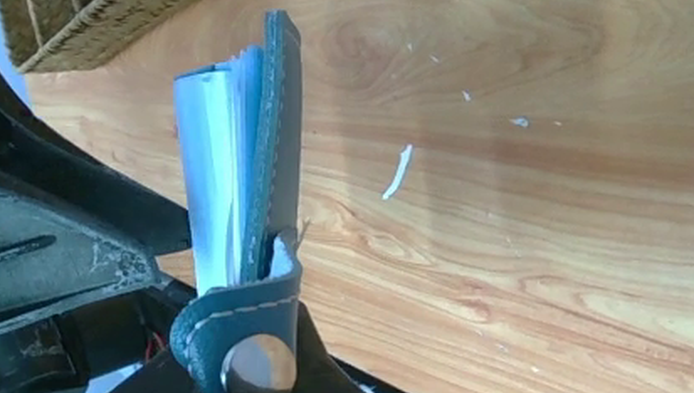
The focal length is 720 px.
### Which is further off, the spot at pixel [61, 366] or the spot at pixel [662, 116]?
the spot at pixel [61, 366]

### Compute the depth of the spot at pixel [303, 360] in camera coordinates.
roughly 10.1 centimetres

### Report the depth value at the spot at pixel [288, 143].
roughly 13.1 centimetres

